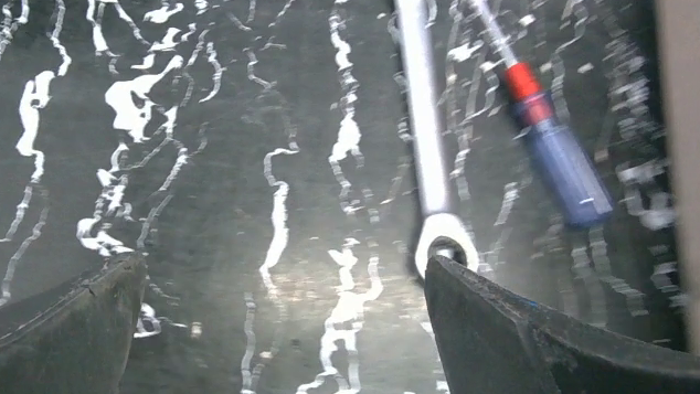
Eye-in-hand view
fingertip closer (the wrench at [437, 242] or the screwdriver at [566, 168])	the wrench
